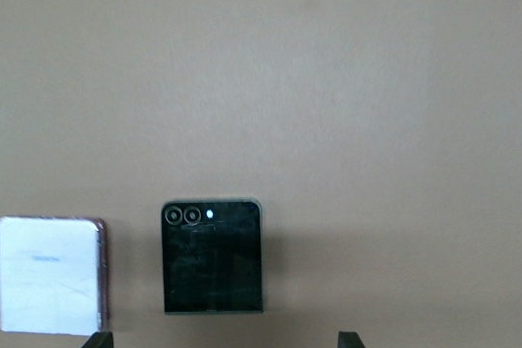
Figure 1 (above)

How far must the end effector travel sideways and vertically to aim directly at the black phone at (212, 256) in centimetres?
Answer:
left by 1.6 centimetres and up by 1.2 centimetres
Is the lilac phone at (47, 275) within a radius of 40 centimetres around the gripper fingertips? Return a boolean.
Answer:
true
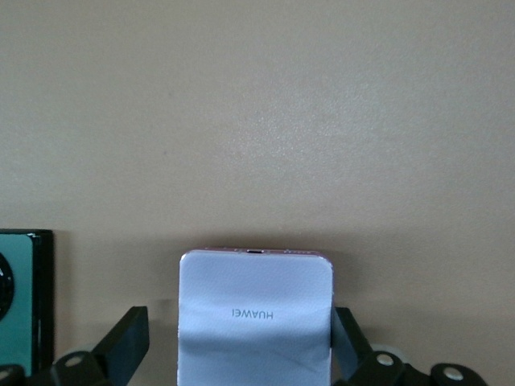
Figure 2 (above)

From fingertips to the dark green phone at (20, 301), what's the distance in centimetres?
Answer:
11.5 centimetres
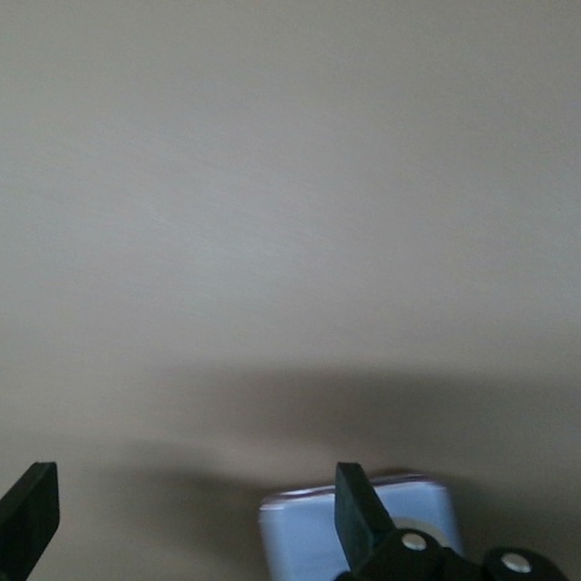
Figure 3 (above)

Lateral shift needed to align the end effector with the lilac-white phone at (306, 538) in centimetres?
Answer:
right by 4.6 centimetres
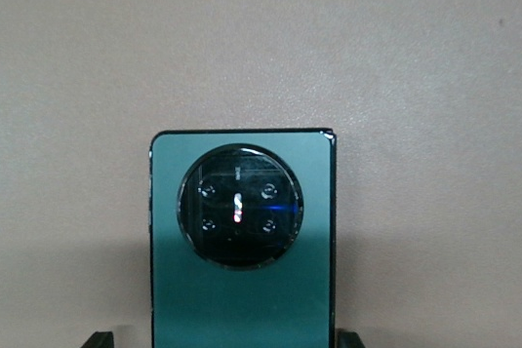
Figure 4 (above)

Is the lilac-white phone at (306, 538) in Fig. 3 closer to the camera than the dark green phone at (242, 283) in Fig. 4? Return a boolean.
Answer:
false
